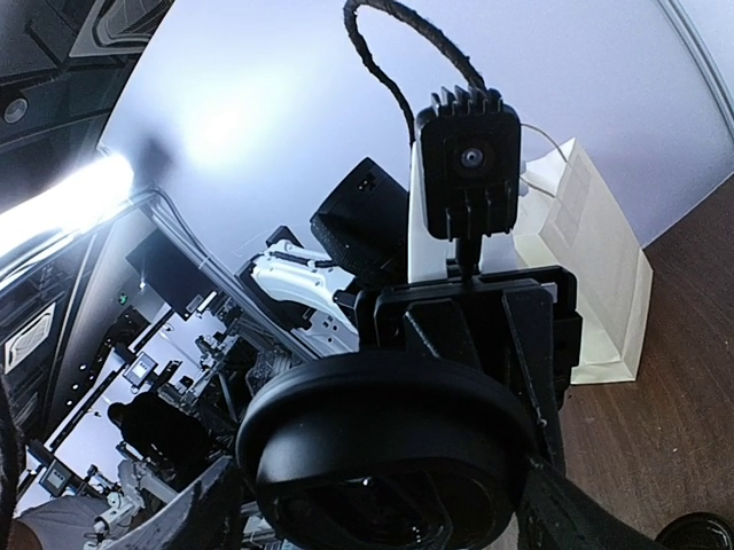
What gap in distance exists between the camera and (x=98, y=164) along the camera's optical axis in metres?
0.62

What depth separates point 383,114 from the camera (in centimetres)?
59.2

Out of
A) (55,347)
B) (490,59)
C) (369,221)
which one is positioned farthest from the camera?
(55,347)

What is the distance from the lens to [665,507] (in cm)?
27.6

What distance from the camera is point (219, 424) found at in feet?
10.04

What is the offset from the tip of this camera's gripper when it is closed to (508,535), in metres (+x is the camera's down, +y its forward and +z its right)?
(0.284, 0.308, 0.173)

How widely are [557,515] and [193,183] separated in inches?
30.96

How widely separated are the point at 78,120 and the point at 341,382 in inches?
114.05

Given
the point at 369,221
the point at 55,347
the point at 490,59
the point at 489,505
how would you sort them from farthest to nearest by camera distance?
the point at 55,347
the point at 490,59
the point at 369,221
the point at 489,505

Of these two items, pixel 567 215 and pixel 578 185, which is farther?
pixel 578 185

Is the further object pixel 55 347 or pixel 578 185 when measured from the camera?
pixel 55 347

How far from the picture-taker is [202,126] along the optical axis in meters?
0.64

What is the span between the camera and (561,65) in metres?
0.52

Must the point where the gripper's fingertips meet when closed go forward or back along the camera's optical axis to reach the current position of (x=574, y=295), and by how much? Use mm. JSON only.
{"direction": "forward", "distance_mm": 71}

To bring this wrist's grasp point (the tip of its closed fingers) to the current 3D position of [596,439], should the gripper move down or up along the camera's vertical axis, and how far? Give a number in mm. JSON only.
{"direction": "down", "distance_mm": 162}

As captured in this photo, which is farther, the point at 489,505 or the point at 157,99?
the point at 157,99

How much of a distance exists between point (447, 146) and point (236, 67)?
1.990 ft

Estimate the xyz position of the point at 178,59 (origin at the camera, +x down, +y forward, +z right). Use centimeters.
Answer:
(-39.0, 57.7, -35.6)

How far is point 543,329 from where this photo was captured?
12.8 cm

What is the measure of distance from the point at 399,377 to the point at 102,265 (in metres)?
4.23

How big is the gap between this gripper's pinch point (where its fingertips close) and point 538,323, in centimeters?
7.8

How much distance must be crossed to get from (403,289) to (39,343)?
4278 mm

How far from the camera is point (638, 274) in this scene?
1.597ft

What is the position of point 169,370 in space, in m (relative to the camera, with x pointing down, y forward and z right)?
(0.902, 3.156, -1.864)

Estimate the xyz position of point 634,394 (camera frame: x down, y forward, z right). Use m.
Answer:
(0.161, 0.414, 0.343)

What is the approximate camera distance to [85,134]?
211.9cm

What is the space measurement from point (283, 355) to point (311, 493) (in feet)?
3.53
